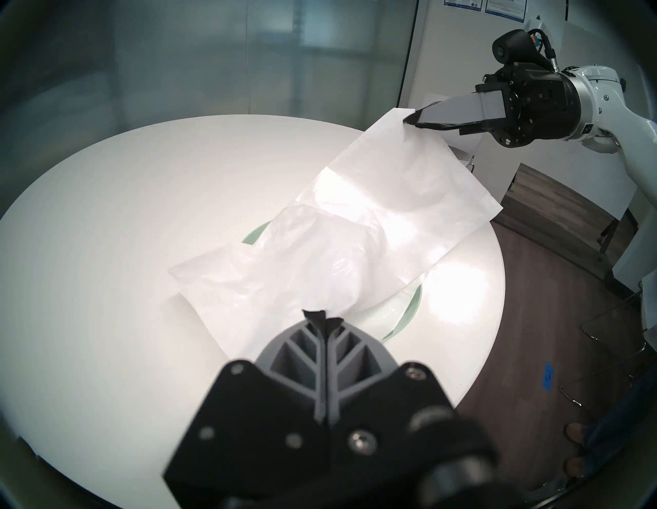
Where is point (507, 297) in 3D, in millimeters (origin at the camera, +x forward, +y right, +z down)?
(1381, 1080, 256)

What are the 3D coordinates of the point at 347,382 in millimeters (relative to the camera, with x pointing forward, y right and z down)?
(85, 7, 45)

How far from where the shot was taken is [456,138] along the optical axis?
1.720m

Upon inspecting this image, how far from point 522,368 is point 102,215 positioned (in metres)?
1.572

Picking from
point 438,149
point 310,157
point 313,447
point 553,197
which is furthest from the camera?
point 553,197

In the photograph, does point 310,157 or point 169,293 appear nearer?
point 169,293

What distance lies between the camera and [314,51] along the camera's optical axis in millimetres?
1026

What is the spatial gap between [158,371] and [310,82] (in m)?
1.305

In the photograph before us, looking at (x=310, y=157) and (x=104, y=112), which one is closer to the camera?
(x=310, y=157)

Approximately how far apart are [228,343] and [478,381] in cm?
119.6

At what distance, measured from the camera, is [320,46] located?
1037 millimetres

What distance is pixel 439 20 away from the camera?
1459mm

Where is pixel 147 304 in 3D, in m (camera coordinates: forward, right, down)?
(0.213, -0.168, 0.046)

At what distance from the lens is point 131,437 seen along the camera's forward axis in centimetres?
13.3

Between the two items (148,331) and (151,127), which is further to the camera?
(151,127)

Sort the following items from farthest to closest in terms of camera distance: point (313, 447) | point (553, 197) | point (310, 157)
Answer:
point (553, 197)
point (310, 157)
point (313, 447)

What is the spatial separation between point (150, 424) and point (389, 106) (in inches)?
85.34

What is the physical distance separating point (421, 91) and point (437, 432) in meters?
2.333

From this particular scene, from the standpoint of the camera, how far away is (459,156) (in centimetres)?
178.6

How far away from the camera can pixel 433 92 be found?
1.771 meters

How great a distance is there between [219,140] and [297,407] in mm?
629

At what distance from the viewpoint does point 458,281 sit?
27.7 centimetres

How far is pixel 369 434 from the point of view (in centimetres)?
5.6
